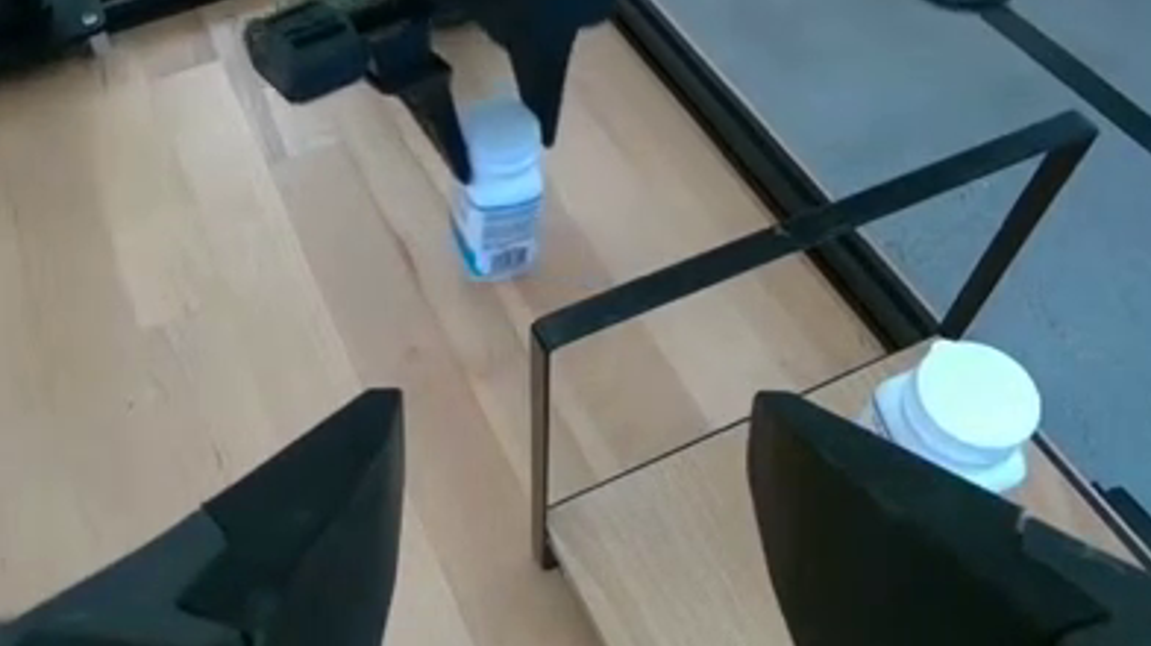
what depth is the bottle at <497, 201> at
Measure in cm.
44.4 cm
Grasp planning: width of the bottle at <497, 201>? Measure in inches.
1.5 in
